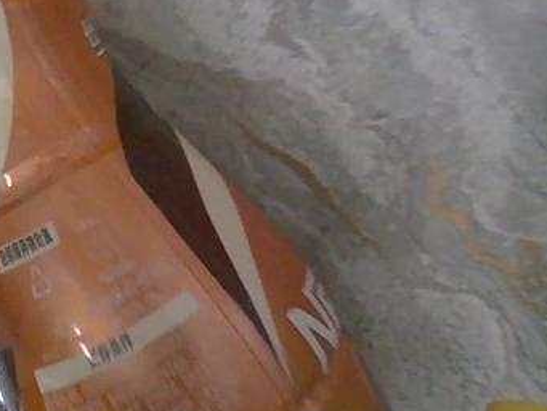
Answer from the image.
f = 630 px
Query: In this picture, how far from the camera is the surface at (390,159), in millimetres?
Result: 131 millimetres
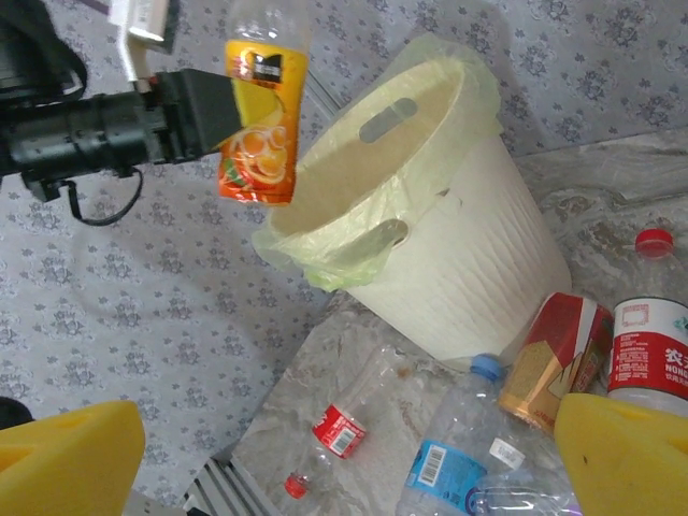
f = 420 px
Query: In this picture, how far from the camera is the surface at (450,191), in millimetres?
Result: 362 millimetres
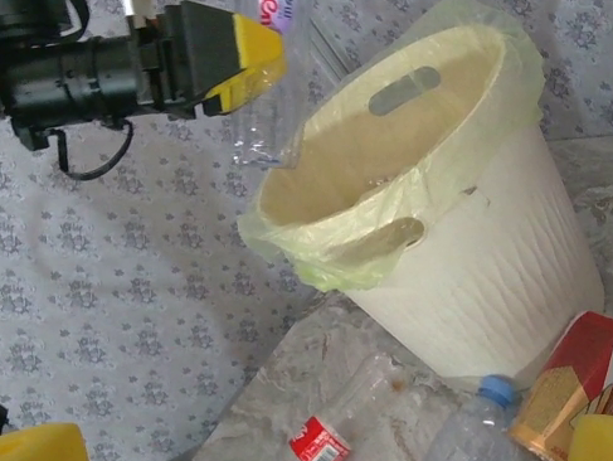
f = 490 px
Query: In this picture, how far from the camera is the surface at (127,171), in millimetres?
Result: 760 millimetres
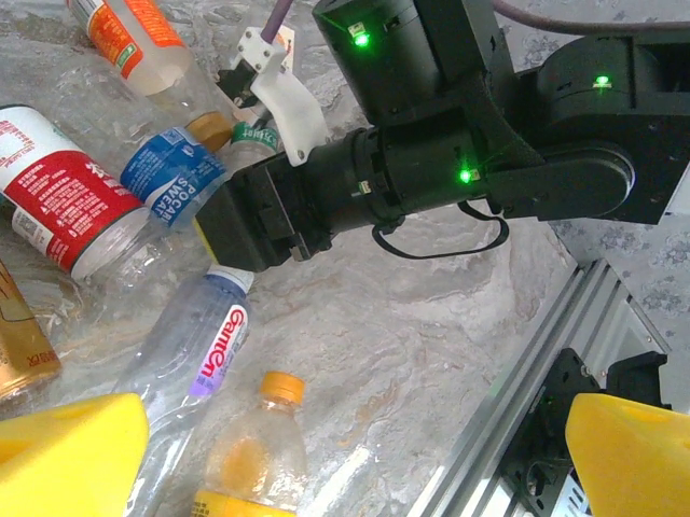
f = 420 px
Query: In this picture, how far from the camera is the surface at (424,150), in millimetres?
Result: 211 millimetres
